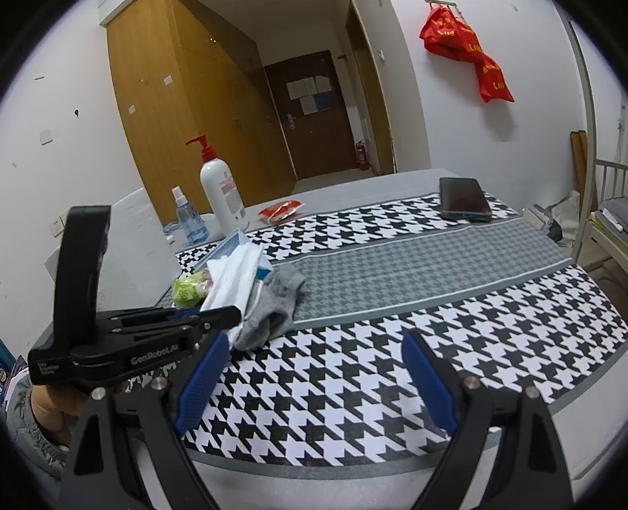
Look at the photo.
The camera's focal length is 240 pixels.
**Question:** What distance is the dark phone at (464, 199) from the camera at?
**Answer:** The z-distance from the camera to the dark phone at (464, 199) is 30.5 centimeters.

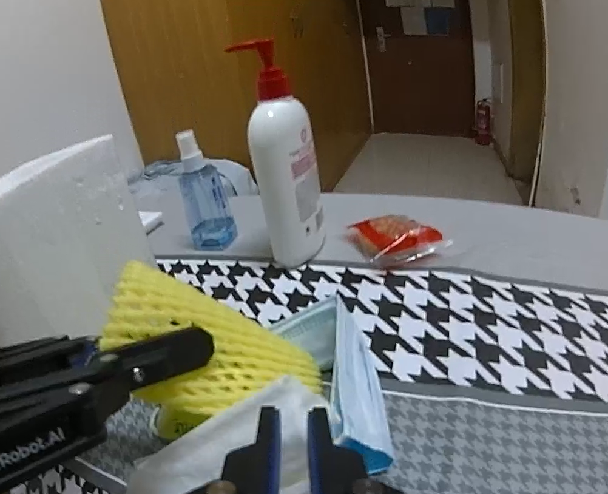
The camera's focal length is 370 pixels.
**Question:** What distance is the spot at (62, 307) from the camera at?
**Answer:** The z-distance from the camera to the spot at (62, 307) is 19.5 centimeters.

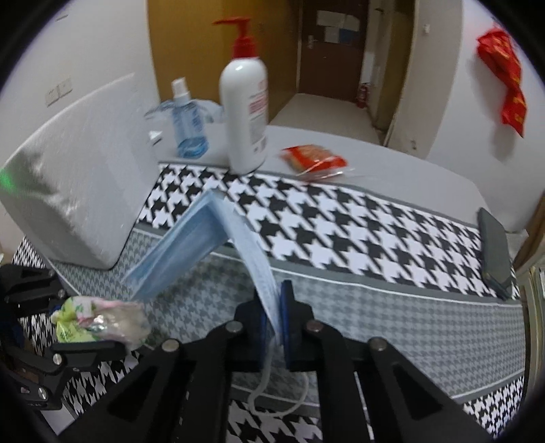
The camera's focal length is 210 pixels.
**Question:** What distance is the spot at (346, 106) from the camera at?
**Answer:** The z-distance from the camera to the spot at (346, 106) is 271.0 centimeters.

